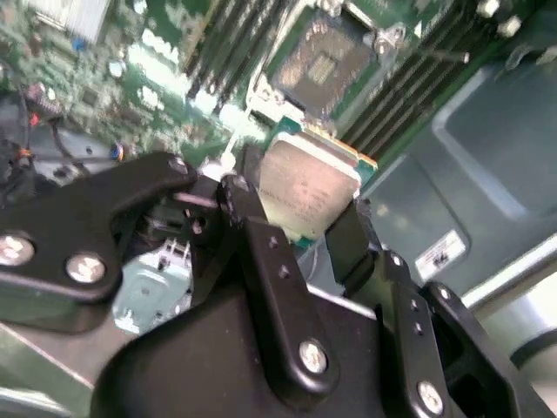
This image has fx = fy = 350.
Question: So how far away from us is point x=473, y=130 in this picture (millimetres)?
Answer: The camera is 223 mm from point x=473, y=130.

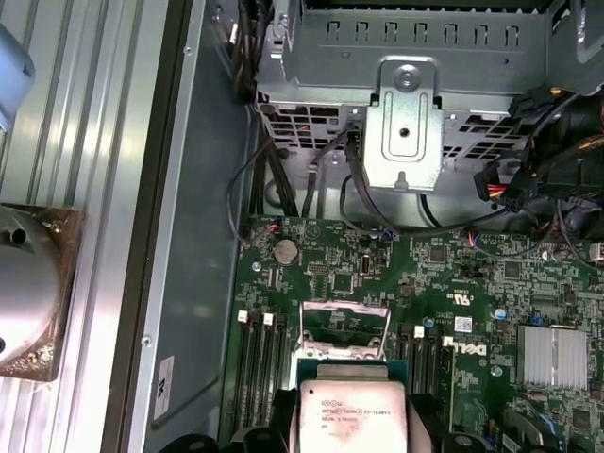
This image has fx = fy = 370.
Question: So how far away from us is point x=355, y=348 in this picture (millimetres)?
Answer: The camera is 292 mm from point x=355, y=348.

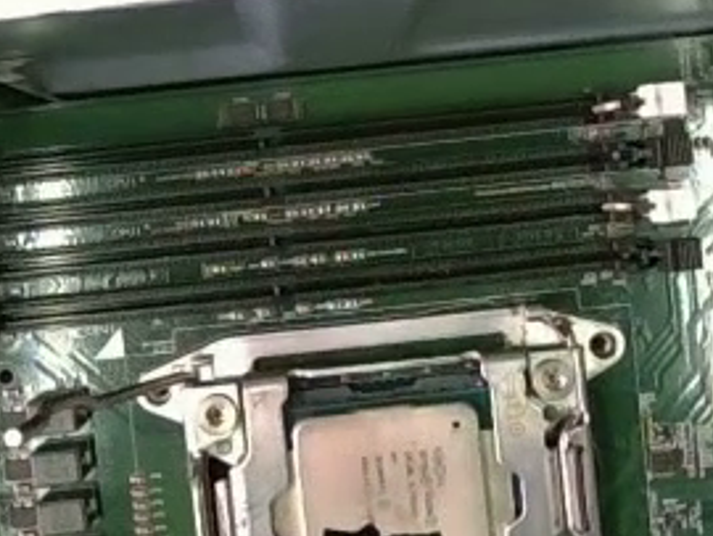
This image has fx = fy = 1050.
Question: So how far away from us is point x=711, y=238 in this picture (millimetres)?
Answer: The camera is 223 mm from point x=711, y=238.

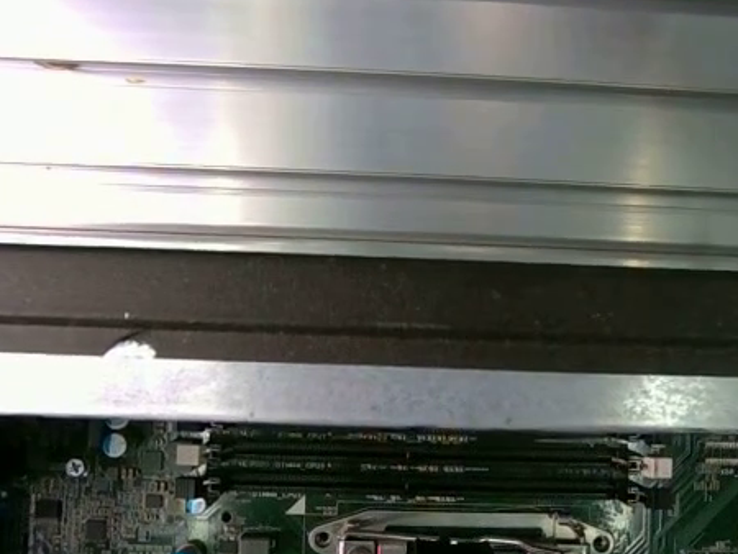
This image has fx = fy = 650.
Question: So how far away from us is point x=345, y=374 in this picture (millimetres)?
Answer: The camera is 71 mm from point x=345, y=374.

